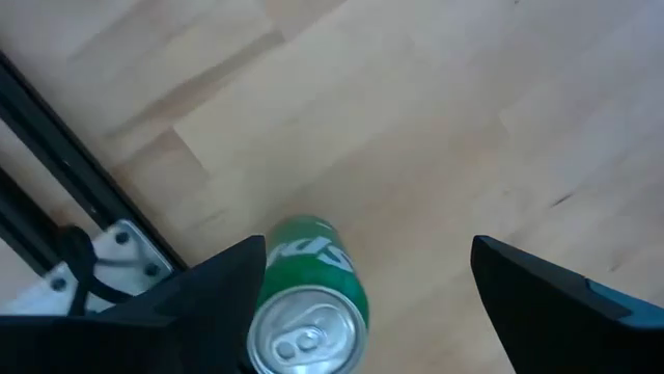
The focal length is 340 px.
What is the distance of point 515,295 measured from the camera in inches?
3.27

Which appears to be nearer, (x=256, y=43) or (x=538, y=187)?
(x=256, y=43)

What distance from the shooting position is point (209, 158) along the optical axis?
0.256 metres

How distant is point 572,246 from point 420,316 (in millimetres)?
153

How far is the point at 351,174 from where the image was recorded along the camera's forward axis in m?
0.270

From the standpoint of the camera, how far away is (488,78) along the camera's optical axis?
0.270 meters

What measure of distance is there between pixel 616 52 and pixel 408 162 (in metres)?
0.200

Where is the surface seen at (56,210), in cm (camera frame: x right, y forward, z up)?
(-20.6, 24.5, -1.5)

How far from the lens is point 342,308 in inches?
6.09

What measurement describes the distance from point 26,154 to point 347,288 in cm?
25.1

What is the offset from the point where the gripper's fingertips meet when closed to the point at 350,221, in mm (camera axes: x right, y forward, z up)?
(2, 167, -7)

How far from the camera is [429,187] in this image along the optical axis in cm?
27.9

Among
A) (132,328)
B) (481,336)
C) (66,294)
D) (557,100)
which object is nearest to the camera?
(132,328)

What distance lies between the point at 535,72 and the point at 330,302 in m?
0.254

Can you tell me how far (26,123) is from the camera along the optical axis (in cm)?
22.8

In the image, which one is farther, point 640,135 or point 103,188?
point 640,135

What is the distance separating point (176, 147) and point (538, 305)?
0.250 metres

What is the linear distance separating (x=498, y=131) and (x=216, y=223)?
24.2cm

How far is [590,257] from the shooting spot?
1.007 ft

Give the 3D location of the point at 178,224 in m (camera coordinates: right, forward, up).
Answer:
(-0.122, 0.262, -0.027)

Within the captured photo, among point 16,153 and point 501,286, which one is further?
point 16,153

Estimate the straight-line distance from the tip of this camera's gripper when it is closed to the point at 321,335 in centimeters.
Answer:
6.6

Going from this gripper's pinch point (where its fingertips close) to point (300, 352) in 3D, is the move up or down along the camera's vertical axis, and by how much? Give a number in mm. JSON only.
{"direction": "down", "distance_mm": 55}

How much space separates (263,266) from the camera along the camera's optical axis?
0.110 m

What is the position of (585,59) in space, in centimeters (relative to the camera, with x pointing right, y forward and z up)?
(20.9, 27.7, 10.9)

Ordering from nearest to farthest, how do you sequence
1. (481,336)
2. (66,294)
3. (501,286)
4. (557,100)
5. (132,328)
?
1. (132,328)
2. (501,286)
3. (66,294)
4. (557,100)
5. (481,336)

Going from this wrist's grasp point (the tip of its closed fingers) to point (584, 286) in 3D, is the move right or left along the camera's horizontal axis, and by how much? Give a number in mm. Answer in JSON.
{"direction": "right", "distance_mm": 42}
